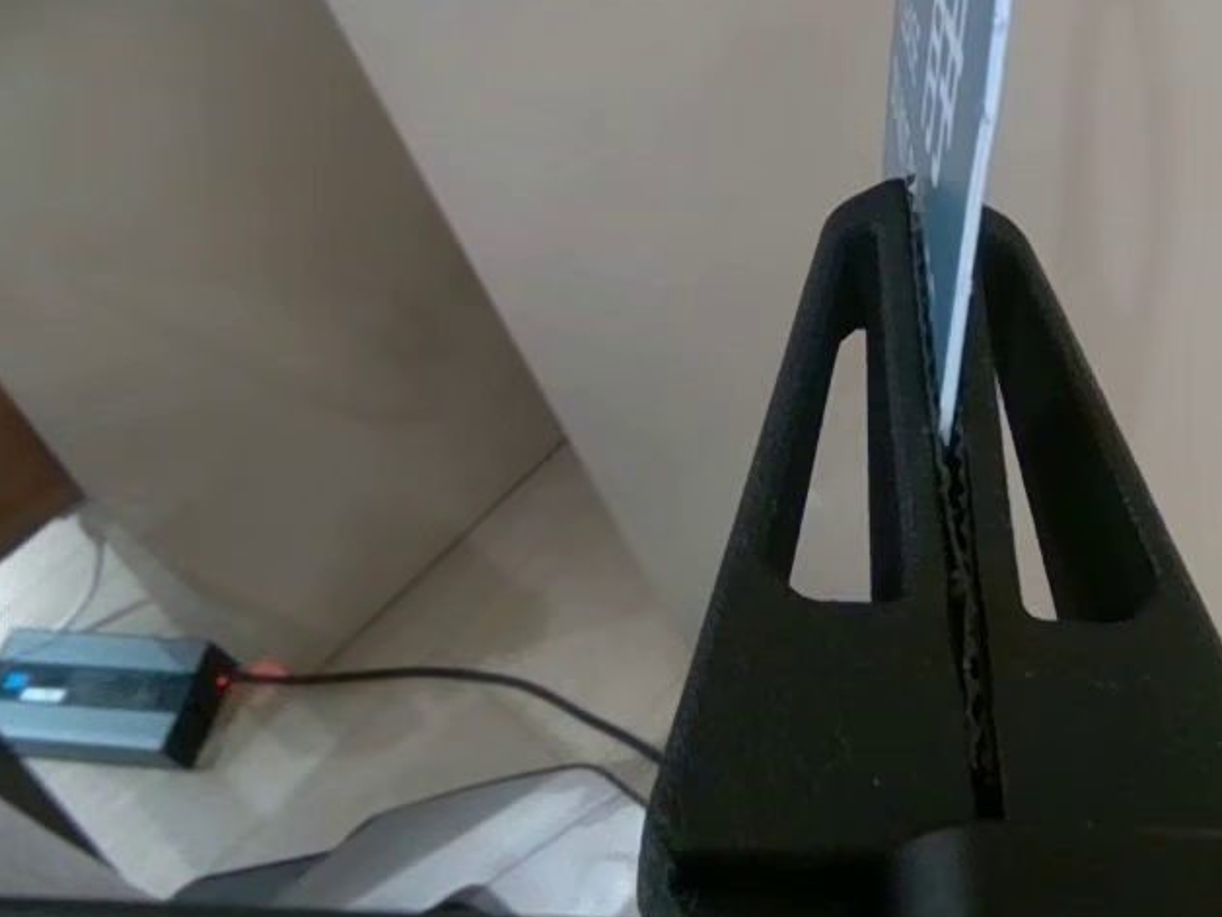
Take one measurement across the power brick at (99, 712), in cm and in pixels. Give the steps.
Real size: about 10.2 cm
Edge pixels: (96, 762), (105, 636)
Apparent size = sqrt((105 - 96)^2 + (762 - 636)^2) = 126 px
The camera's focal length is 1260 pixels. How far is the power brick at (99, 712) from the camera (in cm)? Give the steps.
Depth = focal length * real size / apparent size = 1260 * 10.2 / 126 = 102.0 cm
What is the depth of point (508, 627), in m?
1.076
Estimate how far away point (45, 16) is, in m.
0.747
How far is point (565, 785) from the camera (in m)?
0.733
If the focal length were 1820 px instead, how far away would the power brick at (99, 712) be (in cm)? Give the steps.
Depth = focal length * real size / apparent size = 1820 * 10.2 / 126 = 147.3 cm
